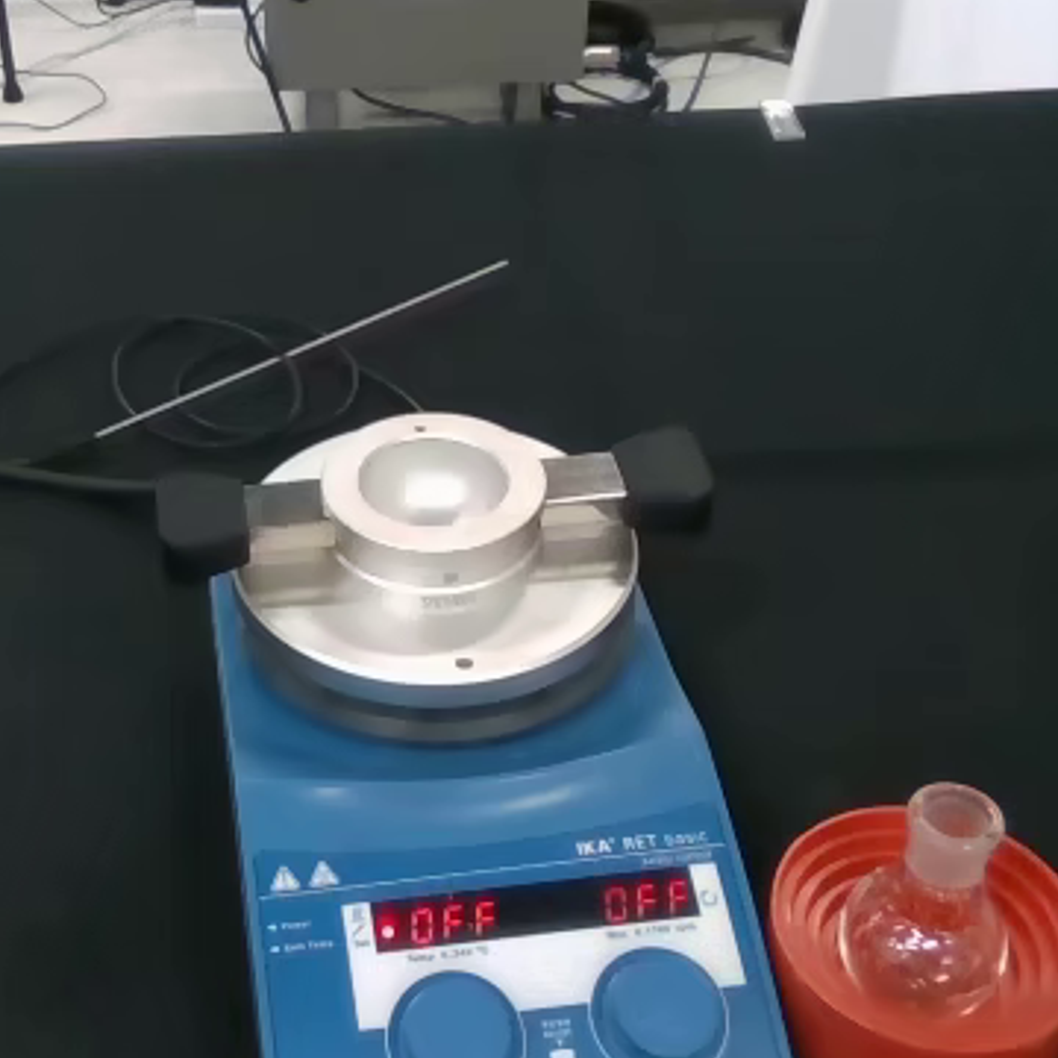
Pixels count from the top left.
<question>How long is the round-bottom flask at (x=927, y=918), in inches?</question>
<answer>My estimate is 2.8in.</answer>
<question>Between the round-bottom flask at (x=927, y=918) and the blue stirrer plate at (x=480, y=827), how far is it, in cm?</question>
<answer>Roughly 13.6cm.</answer>
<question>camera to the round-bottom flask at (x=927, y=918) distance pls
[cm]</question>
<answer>Close to 54.1cm.</answer>
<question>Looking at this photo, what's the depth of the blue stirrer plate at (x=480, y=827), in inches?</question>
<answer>Looks like 22.6in.</answer>
